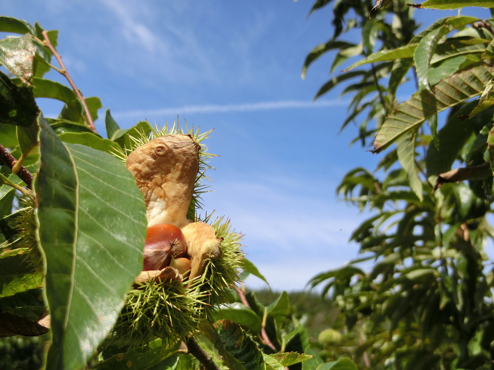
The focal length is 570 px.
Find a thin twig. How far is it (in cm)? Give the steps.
Location: (70, 81)
Endpoints: (42, 31), (96, 133)
Size in pixels = √((96 − 42)² + (133 − 31)²) = 115 px
Actual size ≈ 8.1 cm
Depth = focal length × actual size / size in pixels = 570 × 8.1 / 115 = 40.1 cm
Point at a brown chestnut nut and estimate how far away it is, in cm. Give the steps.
Location: (163, 246)
Endpoints: (145, 270), (177, 227)
Size in pixels = √((177 − 145)² + (270 − 227)²) = 54 px
Actual size ≈ 2.4 cm
Depth = focal length × actual size / size in pixels = 570 × 2.4 / 54 = 25.3 cm
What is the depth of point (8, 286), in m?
0.276
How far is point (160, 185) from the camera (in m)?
0.275
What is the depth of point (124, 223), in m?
0.210
